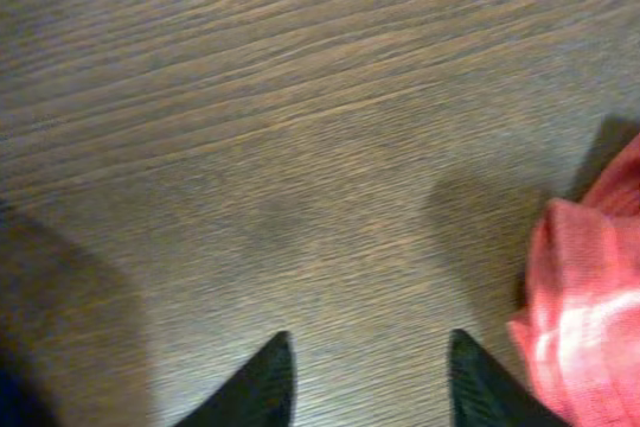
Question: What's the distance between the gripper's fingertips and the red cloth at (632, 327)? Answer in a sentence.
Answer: Distance from the claw tips to the red cloth is estimated at 8.5 centimetres.

